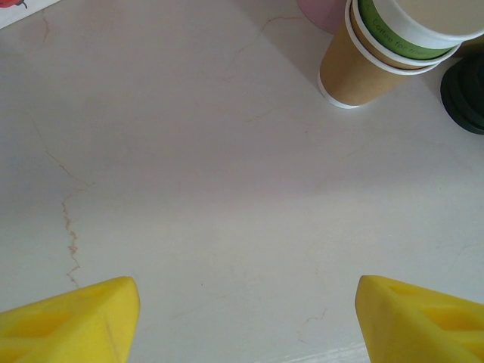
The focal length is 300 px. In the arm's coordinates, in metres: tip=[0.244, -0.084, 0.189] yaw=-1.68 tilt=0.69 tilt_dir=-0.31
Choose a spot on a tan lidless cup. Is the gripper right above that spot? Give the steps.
Tan lidless cup: at (363, 64)
Spot straight below the gripper: (215, 265)
Offset right in the picture: about 0.106 m
Offset up in the picture: about 0.149 m
Picture right, in the arm's axes = (cos(yaw), sin(yaw)) = (cos(-1.68), sin(-1.68)) = (-0.109, -0.994)
Picture up, in the arm's axes = (-sin(yaw), cos(yaw)) = (0.994, -0.109)
Move = offset right * picture right + offset up * picture up = 0.106 * (-0.109, -0.994) + 0.149 * (0.994, -0.109) = (0.137, -0.122) m
New position = tip + move = (0.244, -0.084) + (0.137, -0.122) = (0.381, -0.206) m
Distance to move = sqrt(0.137^2 + (-0.122)^2) = 0.183 m
Lined up (within 0.02 m)? 0.183 >= 0.02, so no
